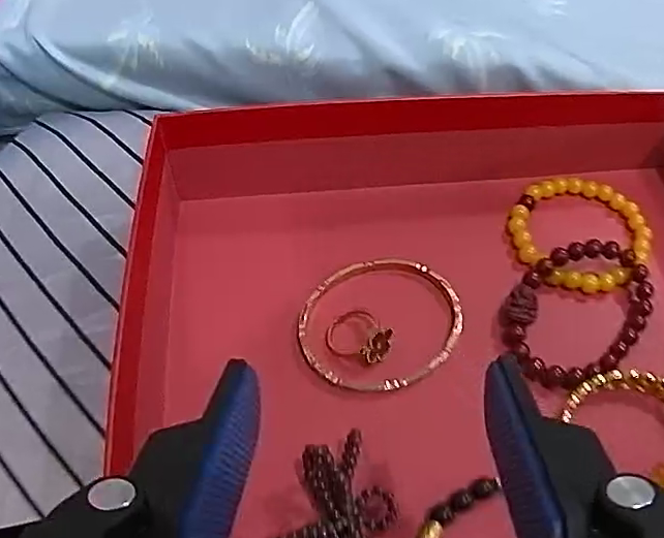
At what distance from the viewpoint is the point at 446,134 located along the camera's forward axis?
0.839 feet

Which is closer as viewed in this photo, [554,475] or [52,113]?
[554,475]

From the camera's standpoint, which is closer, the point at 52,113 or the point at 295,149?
the point at 295,149

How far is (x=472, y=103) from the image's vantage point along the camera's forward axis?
9.64 inches

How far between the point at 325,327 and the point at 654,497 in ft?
0.552

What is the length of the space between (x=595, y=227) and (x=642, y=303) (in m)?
0.045

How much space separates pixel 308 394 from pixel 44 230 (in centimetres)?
14.3

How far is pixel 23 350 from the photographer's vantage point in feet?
0.754

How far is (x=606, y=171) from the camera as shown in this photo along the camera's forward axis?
27.8cm

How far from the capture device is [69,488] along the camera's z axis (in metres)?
0.197

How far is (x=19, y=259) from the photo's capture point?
25.7cm

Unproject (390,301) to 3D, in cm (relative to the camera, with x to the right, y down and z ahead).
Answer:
(2.2, 1.2, 24.2)

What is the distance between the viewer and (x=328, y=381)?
22.1 centimetres

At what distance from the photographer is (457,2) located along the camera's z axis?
30.7cm

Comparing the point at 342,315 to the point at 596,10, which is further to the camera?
the point at 596,10

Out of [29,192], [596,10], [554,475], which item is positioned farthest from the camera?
[596,10]

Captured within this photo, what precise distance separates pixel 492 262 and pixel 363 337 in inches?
2.47

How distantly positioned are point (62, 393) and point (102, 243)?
72mm

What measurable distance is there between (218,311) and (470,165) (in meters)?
0.123

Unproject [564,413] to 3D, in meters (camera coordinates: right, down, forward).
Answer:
(0.079, 0.051, 0.206)

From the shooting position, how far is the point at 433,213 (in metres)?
0.266

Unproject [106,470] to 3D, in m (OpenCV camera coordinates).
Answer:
(-0.059, 0.053, 0.154)

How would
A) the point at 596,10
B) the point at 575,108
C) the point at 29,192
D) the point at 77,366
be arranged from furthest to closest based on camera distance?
the point at 596,10, the point at 29,192, the point at 575,108, the point at 77,366
